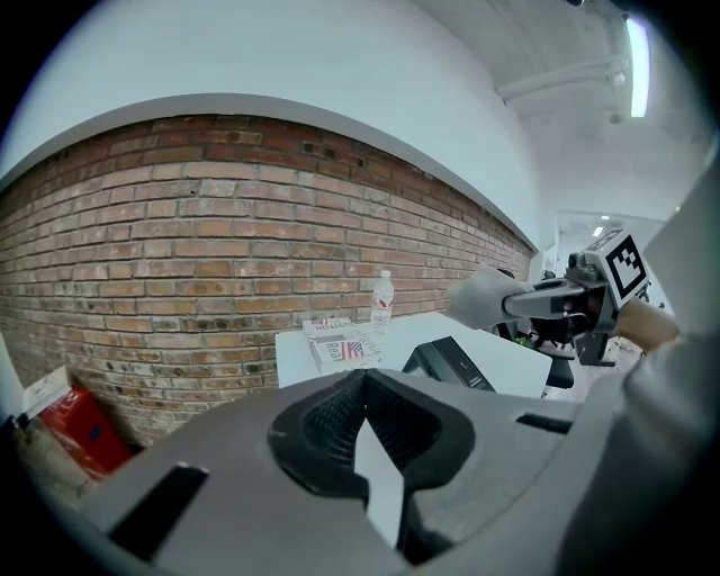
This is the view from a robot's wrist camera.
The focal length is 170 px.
> Is the point at x=313, y=331 further back in the scene than the telephone at pixel x=449, y=362?
a: No
b: Yes
b
> How far away from the viewer does the point at x=345, y=340 sit?
a: 2042 mm
b: 4247 mm
c: 472 mm
d: 981 mm
c
> Is it the case that the point at x=288, y=179 lies farther from the camera than the point at x=494, y=312?
a: No
b: Yes
b
